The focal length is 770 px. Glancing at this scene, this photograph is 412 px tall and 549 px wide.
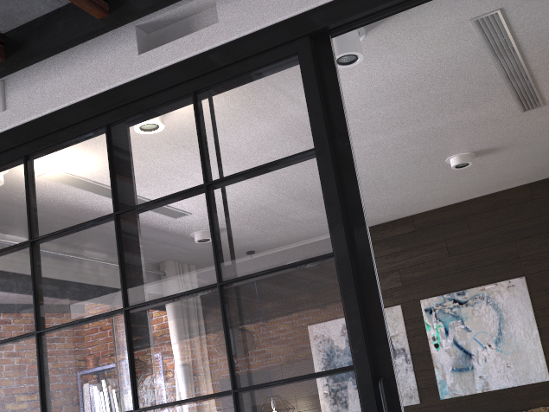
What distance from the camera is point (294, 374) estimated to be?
254 cm

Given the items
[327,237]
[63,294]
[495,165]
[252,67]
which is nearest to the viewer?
[327,237]

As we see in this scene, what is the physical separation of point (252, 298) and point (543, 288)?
4261 millimetres

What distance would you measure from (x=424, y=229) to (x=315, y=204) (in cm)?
435

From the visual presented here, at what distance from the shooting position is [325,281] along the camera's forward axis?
2552 millimetres

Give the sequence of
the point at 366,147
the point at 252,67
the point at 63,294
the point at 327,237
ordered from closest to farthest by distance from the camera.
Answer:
1. the point at 327,237
2. the point at 252,67
3. the point at 63,294
4. the point at 366,147

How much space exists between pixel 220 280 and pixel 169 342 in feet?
0.99

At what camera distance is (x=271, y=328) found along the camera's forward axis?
8.56ft

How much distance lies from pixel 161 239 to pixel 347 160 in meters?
0.78

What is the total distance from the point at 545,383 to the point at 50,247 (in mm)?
4460

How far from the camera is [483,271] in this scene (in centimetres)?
649

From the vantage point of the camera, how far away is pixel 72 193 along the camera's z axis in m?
3.14

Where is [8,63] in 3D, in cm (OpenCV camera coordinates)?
(-105, -56, 308)

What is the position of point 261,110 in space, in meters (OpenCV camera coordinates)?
(-0.05, -0.35, 2.80)

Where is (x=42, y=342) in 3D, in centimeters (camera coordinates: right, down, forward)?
(-91, 54, 306)

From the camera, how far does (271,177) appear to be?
2725mm

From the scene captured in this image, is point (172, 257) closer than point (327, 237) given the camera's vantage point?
No

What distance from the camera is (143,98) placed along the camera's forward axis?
3.06 m

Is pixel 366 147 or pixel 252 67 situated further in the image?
pixel 366 147

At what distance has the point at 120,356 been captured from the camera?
287 centimetres

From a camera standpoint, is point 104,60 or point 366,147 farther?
point 366,147

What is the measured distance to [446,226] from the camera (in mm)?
6714
